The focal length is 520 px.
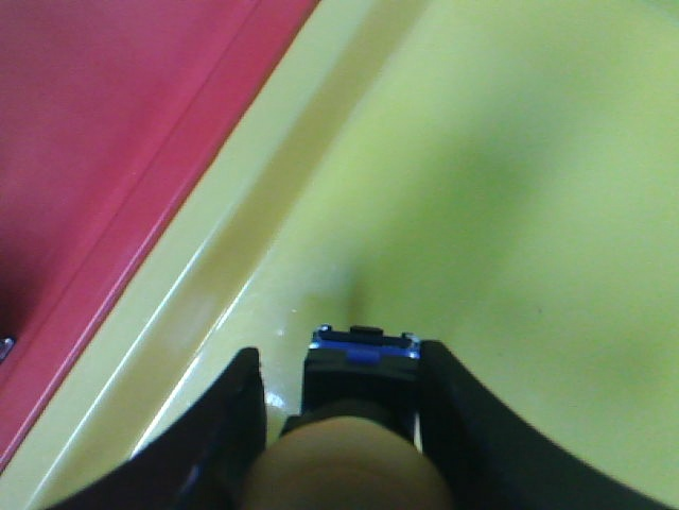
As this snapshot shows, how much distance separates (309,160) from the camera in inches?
7.15

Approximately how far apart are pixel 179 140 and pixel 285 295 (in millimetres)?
64

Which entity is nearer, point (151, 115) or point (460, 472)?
point (460, 472)

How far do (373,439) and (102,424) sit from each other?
11.2 centimetres

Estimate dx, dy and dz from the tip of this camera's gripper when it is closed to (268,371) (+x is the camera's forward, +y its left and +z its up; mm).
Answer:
(69, 27, -14)

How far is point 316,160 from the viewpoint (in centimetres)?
18.6

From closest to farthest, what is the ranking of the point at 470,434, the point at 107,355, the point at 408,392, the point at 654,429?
the point at 470,434
the point at 408,392
the point at 107,355
the point at 654,429

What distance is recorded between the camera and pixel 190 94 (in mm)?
191

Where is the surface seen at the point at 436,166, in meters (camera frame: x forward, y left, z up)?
(0.188, -0.036, 0.027)

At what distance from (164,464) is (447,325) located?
0.425ft

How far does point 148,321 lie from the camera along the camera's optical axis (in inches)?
6.25

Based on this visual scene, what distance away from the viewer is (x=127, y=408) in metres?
0.171

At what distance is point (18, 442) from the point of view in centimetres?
15.8

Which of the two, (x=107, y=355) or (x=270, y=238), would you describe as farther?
(x=270, y=238)

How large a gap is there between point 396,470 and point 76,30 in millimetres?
190

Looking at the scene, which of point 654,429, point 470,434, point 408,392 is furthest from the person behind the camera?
point 654,429

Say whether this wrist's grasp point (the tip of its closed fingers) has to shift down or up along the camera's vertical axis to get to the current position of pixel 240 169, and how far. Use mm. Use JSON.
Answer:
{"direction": "up", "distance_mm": 54}

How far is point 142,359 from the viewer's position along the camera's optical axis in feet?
0.538

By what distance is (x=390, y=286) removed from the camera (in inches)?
7.34

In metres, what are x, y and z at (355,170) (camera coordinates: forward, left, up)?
(0.189, -0.007, 0.026)

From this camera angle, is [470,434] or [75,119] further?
[75,119]

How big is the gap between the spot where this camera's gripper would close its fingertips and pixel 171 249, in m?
0.074

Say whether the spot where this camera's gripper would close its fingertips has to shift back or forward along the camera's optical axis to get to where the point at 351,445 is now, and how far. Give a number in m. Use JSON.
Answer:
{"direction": "back", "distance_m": 0.029}

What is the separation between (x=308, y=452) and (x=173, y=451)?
23 mm

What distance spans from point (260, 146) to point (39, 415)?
0.105 m

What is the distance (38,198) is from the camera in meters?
0.191

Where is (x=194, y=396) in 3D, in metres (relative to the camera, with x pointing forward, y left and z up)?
(0.185, 0.050, -0.054)
